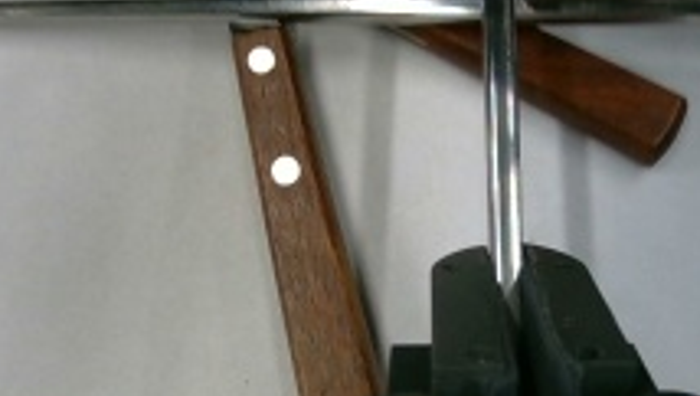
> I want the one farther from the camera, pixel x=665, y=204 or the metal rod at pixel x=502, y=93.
Pixel x=665, y=204, by depth.
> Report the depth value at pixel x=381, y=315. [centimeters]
It's about 14.9 cm away.
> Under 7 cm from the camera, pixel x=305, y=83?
No.
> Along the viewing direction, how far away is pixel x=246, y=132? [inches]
It's roughly 6.7 in from the lens.
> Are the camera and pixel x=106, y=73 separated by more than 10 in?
No.
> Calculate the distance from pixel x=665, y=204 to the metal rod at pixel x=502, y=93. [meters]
Estimated: 0.058 m.
